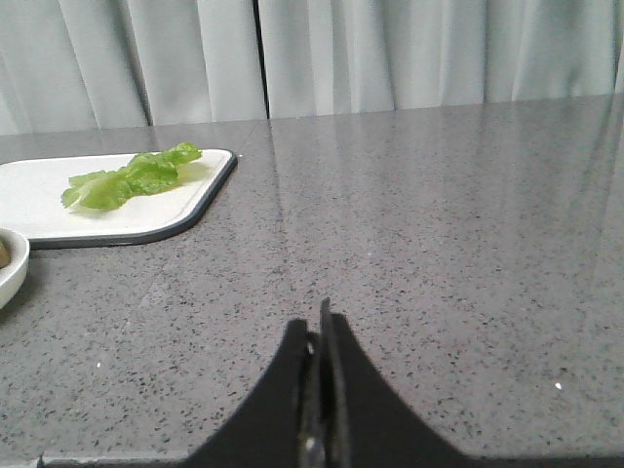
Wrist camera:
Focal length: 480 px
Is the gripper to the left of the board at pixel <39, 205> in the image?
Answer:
nope
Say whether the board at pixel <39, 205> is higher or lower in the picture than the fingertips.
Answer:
higher
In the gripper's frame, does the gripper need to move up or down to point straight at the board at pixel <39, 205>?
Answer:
down
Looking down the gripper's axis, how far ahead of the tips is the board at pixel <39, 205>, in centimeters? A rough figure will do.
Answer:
34
